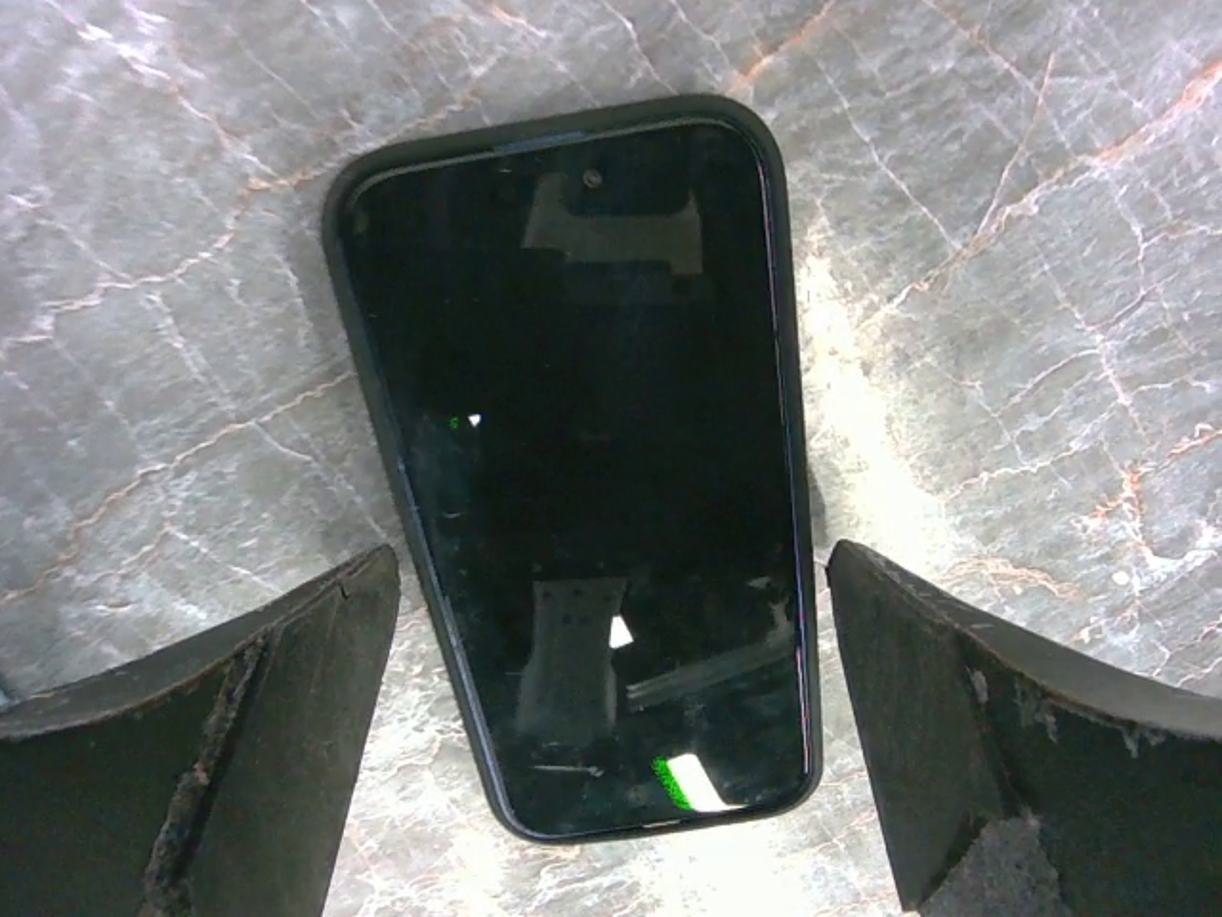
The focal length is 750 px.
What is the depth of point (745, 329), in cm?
13.1
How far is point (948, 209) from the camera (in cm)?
13.2
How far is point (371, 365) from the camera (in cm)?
13.0
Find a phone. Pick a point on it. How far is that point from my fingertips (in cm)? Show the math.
Where the fingertips would meet: pixel (613, 554), depth ~ 14.9 cm
Phone: pixel (566, 287), depth ~ 12.6 cm
Ahead = object depth - fingertip depth = 12.6 - 14.9 = -2.3 cm
Right of the fingertips ~ -0.8 cm
Down from the fingertips ~ -4.8 cm
Straight-line distance = sqrt(ahead**2 + right**2 + down**2) = sqrt((-2.3)**2 + (-0.8)**2 + (-4.8)**2) = 5.4 cm
